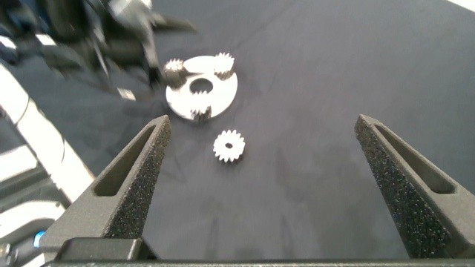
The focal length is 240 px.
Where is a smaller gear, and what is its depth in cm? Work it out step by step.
Pixel: (230, 144)
Endpoints: (229, 130), (229, 161)
Size in the image = 161 - 130 = 31 px
True size: about 5.6 cm
Depth = focal length * true size / size in the image = 240 * 5.6 / 31 = 43.4 cm
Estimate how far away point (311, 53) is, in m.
0.500
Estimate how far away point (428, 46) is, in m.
0.493
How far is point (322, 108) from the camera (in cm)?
44.9
